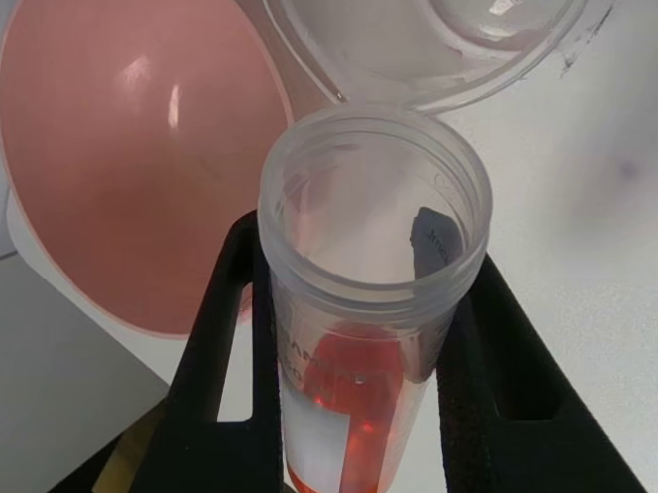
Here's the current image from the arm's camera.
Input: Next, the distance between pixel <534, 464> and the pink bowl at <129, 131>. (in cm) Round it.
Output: about 27 cm
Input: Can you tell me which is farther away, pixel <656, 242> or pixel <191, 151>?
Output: pixel <191, 151>
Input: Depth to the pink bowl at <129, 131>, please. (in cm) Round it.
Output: about 30 cm
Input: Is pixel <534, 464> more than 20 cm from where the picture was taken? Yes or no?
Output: no
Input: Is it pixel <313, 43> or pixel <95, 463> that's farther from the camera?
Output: pixel <95, 463>
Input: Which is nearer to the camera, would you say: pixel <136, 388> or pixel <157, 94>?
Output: pixel <157, 94>
